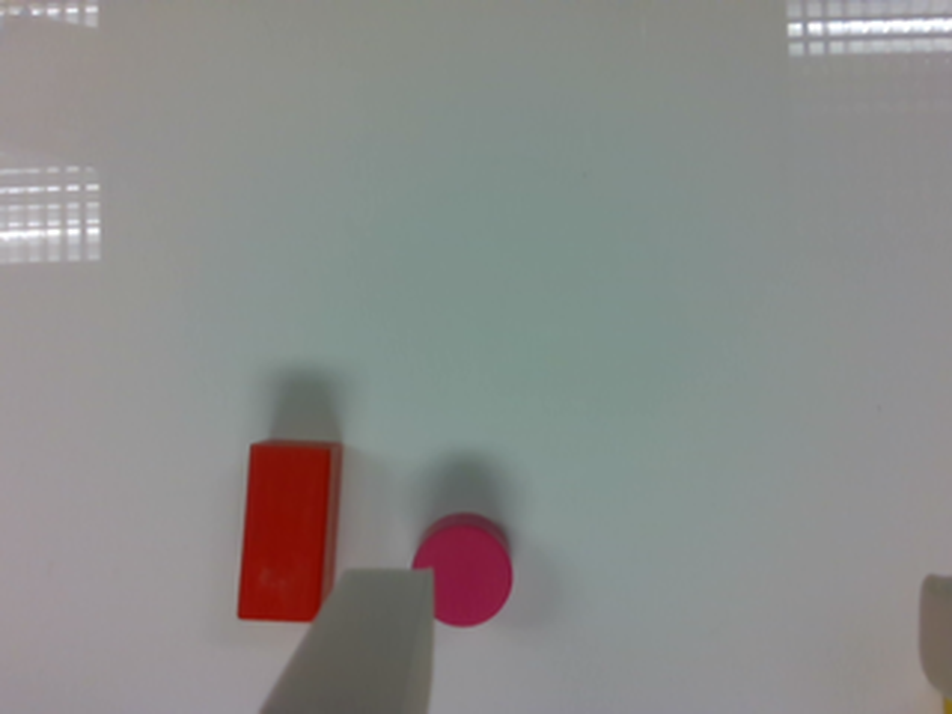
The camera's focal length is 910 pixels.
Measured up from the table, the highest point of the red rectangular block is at 3 cm.
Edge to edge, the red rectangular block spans 3 cm.
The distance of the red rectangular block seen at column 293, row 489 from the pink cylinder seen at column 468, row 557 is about 6 cm.
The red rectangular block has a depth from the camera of 31 cm.
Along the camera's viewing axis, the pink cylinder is 31 cm out.
